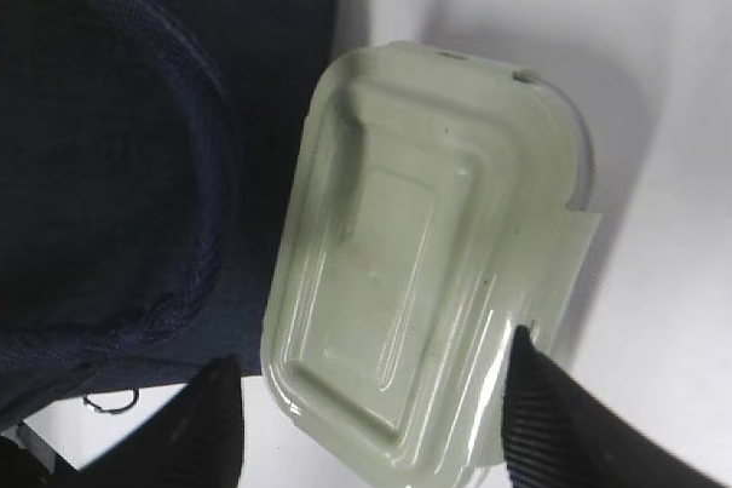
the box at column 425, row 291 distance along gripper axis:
6.8 cm
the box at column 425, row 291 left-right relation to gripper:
Right
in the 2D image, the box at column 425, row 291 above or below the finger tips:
Above
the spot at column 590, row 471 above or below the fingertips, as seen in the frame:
Below
